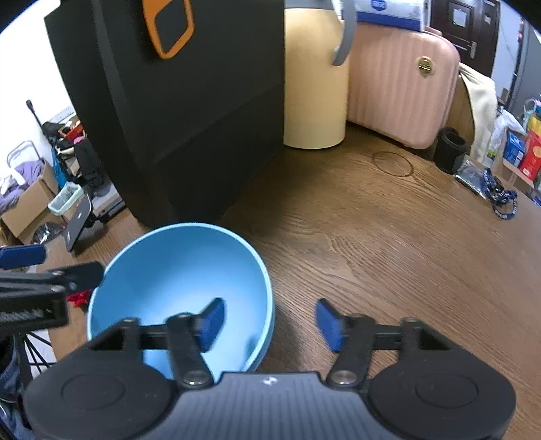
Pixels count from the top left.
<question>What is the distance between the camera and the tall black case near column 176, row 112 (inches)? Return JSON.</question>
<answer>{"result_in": 7.9}</answer>
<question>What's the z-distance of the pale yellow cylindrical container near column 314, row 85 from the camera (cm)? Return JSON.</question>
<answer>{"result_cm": 32.9}</answer>
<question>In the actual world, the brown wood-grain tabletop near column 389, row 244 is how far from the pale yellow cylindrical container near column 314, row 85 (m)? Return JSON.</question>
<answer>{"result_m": 0.262}</answer>
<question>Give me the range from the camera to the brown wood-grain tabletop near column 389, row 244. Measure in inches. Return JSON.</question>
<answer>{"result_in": 11.7}</answer>
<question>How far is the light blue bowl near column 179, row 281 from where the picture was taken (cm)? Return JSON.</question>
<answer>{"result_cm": 20.1}</answer>
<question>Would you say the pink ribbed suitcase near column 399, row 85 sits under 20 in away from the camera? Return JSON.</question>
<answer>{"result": true}</answer>
